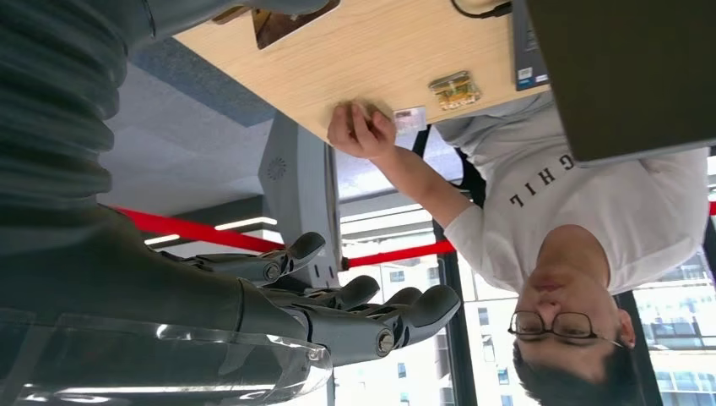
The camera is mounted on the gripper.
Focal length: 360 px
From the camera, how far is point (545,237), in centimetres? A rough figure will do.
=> 77
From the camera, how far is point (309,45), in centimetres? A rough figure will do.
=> 44
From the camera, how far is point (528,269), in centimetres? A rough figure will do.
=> 78
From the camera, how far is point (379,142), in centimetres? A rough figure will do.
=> 60
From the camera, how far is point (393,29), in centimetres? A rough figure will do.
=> 42
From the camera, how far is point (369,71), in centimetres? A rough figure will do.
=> 50
